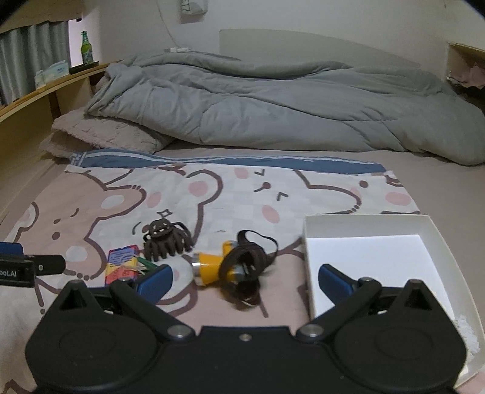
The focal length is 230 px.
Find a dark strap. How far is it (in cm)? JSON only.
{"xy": [248, 255], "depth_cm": 28.9}
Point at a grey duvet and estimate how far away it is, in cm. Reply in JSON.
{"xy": [204, 99], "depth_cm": 65.8}
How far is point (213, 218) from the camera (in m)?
0.422
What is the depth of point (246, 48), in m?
0.899
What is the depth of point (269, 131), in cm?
63.4
